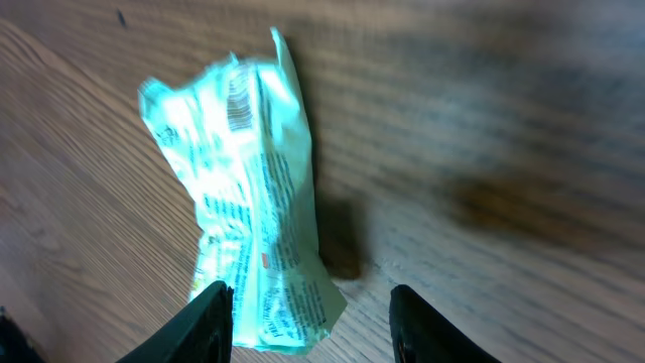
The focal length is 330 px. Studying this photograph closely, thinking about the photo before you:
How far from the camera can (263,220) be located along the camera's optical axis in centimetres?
11.7

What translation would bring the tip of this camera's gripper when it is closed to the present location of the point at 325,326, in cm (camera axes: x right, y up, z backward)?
(0.2, -1.8, -2.2)

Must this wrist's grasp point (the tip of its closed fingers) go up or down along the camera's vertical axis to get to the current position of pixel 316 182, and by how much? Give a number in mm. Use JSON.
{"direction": "up", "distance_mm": 34}

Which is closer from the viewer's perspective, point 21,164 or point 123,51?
point 123,51

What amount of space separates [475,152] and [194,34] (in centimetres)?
13.0

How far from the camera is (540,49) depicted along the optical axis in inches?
3.56

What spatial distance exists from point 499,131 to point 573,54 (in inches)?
1.04

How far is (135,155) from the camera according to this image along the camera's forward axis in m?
0.19

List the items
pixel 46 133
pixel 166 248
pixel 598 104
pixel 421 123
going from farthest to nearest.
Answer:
pixel 46 133
pixel 166 248
pixel 421 123
pixel 598 104

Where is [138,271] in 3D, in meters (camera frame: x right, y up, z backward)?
(-0.125, -0.063, -0.224)

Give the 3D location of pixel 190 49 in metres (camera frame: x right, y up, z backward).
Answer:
(-0.060, 0.061, -0.152)

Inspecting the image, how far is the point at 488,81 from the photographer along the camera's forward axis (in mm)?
98

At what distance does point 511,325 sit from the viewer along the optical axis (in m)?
0.11

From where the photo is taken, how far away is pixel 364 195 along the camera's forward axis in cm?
12.7

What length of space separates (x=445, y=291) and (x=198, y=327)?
90 mm

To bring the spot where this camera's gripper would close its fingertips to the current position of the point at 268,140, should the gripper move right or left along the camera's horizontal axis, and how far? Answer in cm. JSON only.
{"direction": "left", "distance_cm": 1.8}

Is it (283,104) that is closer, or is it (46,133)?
(283,104)

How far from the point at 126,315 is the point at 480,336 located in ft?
0.82

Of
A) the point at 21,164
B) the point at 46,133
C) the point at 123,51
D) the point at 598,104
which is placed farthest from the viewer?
the point at 21,164

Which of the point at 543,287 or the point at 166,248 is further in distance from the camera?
the point at 166,248

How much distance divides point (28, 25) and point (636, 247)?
331mm

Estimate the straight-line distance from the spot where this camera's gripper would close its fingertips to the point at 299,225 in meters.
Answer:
0.04

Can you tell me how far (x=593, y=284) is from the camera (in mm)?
98

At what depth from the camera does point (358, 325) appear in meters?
0.14

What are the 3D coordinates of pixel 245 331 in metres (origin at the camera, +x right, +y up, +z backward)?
(-0.026, -0.053, -0.115)

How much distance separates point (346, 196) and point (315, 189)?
1.4cm

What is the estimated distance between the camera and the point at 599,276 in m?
0.10
